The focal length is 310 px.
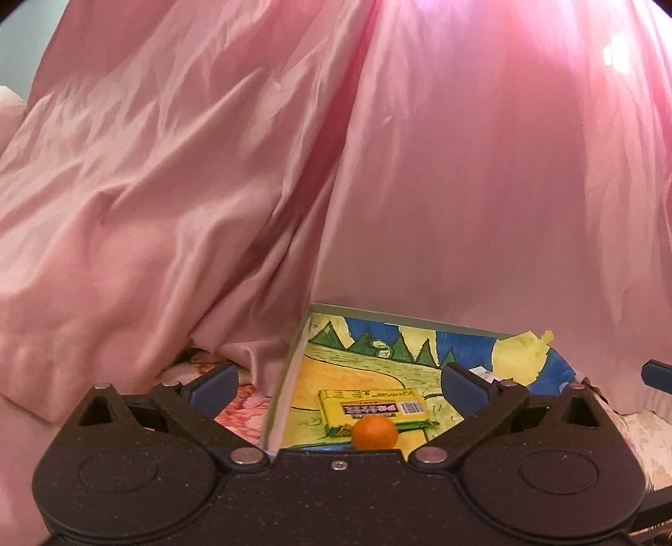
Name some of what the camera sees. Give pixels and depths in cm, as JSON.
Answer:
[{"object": "orange", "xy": [374, 433], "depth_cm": 22.1}, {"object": "yellow snack packet", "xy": [370, 403], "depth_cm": 27.7}]

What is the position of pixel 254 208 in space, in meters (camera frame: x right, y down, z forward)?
(-0.098, -0.093, 0.344)

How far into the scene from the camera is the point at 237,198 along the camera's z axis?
13.48 inches

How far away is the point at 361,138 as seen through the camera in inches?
12.96

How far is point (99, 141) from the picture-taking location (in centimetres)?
32.0

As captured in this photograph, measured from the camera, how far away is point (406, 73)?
29.1cm

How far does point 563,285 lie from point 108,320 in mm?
644

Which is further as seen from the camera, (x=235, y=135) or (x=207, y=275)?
(x=235, y=135)

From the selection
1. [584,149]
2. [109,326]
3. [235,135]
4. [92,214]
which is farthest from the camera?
[584,149]

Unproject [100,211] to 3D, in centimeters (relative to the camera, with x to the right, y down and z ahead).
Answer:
(-23.8, -7.8, 23.8)

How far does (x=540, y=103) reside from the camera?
36.9 cm

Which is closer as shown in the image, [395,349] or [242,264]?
[242,264]

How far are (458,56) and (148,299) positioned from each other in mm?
423

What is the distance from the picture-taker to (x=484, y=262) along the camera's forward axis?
17.43 inches

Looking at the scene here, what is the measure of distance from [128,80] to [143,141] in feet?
0.436

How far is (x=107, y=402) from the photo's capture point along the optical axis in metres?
0.071

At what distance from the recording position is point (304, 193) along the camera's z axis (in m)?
0.378

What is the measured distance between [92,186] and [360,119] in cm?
35.2
